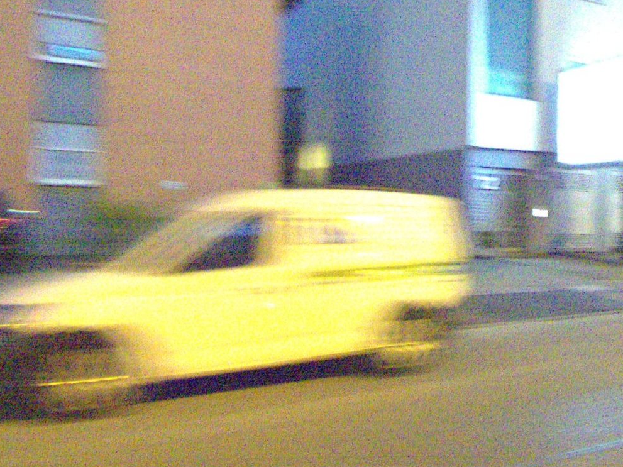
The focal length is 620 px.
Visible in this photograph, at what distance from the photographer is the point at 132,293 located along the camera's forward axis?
5156mm

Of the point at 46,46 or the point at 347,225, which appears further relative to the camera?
the point at 46,46

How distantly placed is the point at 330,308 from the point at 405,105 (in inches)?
638

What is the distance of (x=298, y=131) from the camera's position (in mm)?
34369

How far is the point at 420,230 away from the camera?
6203mm

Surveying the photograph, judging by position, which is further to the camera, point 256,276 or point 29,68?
point 29,68

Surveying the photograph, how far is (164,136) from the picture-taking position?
1820 centimetres

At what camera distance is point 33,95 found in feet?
55.9

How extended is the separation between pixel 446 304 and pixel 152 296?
9.03 ft

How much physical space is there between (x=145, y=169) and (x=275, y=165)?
12.2 ft

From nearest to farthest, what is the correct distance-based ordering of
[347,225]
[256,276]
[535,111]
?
[256,276], [347,225], [535,111]

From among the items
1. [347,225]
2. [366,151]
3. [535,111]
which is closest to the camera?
[347,225]

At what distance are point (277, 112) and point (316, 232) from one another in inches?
554

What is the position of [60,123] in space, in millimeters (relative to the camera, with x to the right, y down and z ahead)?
(-6499, -2803, 17440)

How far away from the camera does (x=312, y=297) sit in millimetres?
5650

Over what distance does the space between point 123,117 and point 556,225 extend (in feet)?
43.0

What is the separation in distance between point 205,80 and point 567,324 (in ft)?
43.6

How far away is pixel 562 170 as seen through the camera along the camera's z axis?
61.2 ft

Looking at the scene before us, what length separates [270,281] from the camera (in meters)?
5.55

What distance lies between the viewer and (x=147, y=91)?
1801cm

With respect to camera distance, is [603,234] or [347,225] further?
[603,234]

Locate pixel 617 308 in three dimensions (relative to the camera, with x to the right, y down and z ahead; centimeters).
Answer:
(511, 123, 975)

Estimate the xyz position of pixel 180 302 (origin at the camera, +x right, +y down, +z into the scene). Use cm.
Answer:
(-103, 53, 524)
